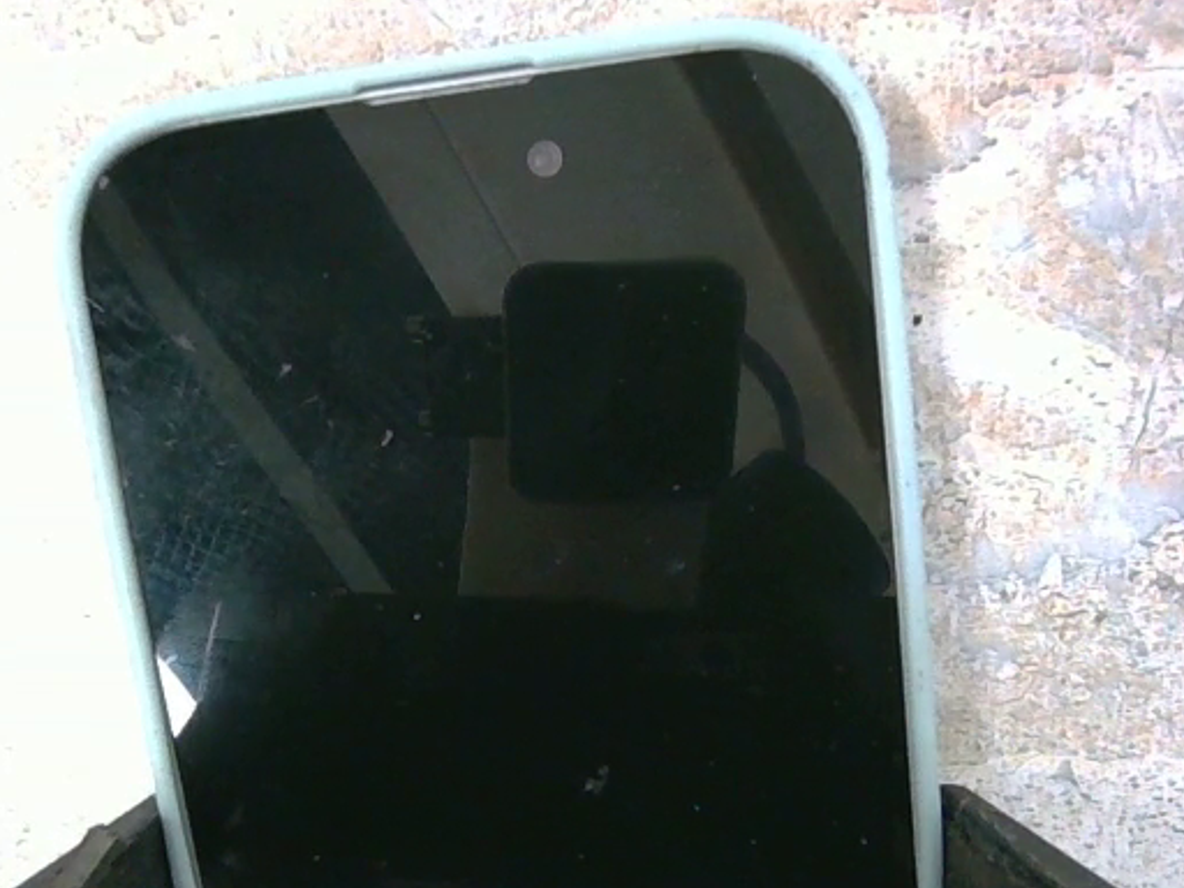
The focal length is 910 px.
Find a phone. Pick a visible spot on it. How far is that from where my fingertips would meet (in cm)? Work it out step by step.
Where the fingertips would meet: pixel (562, 838), depth ≈ 9.5 cm
Phone: pixel (496, 361), depth ≈ 8.3 cm
Forward = object depth - fingertip depth = 8.3 - 9.5 = -1.2 cm
Right of the fingertips ≈ -0.6 cm
Down from the fingertips ≈ -4.8 cm
Straight-line distance = √(forward² + right² + down²) = √((-1.2)² + (-0.6)² + (-4.8)²) = 5.0 cm
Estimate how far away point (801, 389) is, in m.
0.08
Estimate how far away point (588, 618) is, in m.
0.09
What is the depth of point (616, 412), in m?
0.08
